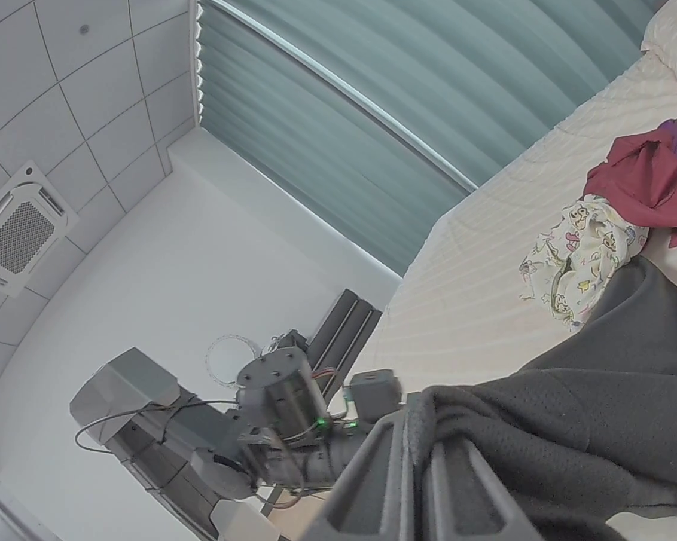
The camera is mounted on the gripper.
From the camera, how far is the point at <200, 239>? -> 3.26 meters
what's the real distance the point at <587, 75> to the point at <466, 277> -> 1.16 meters
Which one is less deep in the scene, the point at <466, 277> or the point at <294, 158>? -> the point at <466, 277>
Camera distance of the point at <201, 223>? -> 3.31 meters
